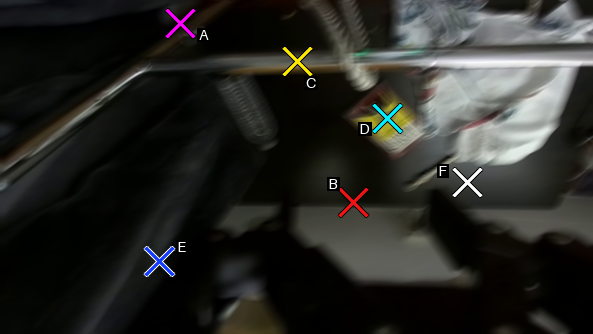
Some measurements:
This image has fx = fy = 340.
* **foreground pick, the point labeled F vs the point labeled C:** the point labeled C
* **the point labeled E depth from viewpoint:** 0.446 metres
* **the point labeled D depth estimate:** 0.864 metres
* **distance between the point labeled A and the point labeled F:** 0.854 metres
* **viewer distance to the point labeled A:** 0.516 metres
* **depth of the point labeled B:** 1.073 metres
